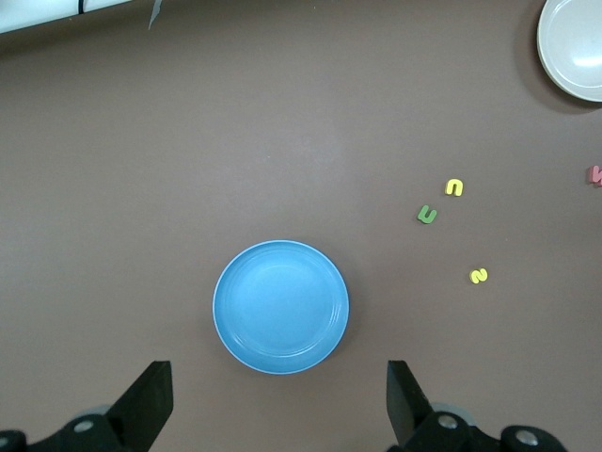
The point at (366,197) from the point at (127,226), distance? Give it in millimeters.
363 millimeters
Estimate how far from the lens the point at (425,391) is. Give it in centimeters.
56.3 centimeters
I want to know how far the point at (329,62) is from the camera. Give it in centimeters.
54.3 centimeters
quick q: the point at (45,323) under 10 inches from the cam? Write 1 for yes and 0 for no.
0
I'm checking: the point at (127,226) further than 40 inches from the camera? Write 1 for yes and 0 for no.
0
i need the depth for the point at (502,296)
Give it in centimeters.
56.1 centimeters
